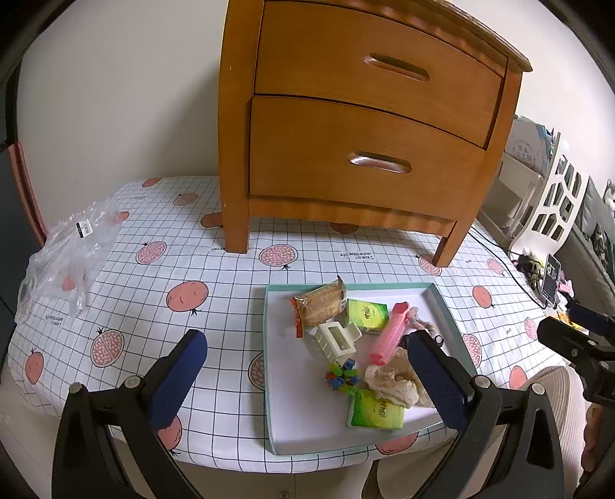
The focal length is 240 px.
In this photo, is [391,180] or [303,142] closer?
[303,142]

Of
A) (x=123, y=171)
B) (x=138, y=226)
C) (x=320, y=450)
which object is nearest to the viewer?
(x=320, y=450)

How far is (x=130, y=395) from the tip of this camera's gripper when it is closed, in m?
0.098

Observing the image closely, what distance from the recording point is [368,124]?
27.9 centimetres

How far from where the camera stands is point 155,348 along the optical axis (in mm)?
268

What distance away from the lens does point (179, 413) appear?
212 mm

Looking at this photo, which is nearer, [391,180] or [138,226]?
[391,180]

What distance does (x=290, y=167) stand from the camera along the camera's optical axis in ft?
1.048

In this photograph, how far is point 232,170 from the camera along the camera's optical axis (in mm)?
320

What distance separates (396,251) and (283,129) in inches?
13.76

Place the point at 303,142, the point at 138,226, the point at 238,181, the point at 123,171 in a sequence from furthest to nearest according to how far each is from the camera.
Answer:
the point at 123,171 > the point at 138,226 > the point at 238,181 > the point at 303,142

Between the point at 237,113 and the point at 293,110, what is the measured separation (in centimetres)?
7.6

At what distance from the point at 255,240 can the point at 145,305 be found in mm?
247

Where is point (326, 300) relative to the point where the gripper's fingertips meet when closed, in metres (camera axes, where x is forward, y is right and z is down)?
(0.181, 0.026, 0.015)

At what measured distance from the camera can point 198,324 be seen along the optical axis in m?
0.311

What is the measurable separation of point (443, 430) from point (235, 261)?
1.427 feet

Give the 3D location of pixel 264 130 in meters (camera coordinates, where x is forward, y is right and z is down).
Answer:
(0.281, -0.058, -0.180)

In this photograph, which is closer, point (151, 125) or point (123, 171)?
point (151, 125)

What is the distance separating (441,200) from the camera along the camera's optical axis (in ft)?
1.178

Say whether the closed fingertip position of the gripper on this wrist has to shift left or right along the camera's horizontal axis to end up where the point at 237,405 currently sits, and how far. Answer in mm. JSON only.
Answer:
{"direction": "left", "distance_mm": 83}

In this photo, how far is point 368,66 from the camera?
0.227 metres

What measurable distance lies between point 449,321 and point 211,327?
1.241 ft

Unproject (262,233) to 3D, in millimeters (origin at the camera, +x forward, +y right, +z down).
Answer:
(483, -92, -61)

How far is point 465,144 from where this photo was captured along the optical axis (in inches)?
11.26

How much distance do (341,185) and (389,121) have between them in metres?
0.124

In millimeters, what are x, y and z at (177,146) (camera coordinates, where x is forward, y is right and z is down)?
(601, -411, -373)

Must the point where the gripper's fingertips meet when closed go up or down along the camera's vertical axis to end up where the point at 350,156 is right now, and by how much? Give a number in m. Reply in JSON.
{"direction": "up", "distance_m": 0.189}
